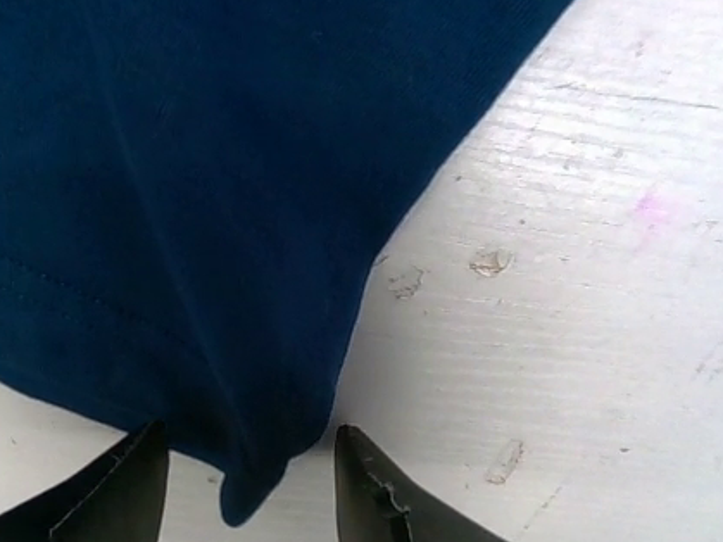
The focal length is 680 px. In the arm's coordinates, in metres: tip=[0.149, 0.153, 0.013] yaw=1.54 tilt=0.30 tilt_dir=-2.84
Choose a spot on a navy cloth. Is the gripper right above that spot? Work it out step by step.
Navy cloth: at (102, 175)
Spot straight below the gripper: (250, 439)
Offset right in the image ≈ -0.026 m
Offset up in the image ≈ 0.059 m
Image right, in the arm's axes = (cos(yaw), sin(yaw)) = (cos(1.54), sin(1.54)) = (0.031, 1.000)
Image up, in the arm's axes = (-sin(yaw), cos(yaw)) = (-1.000, 0.031)
Move = offset right × image right + offset up × image up = -0.026 × (0.031, 1.000) + 0.059 × (-1.000, 0.031) = (-0.060, -0.024) m
New position = tip + move = (0.149, 0.153) + (-0.060, -0.024) = (0.089, 0.129) m
Distance to move = √((-0.060)² + (-0.024)²) = 0.065 m
Lined up (within 0.02 m)? 0.065 ≥ 0.02, so no
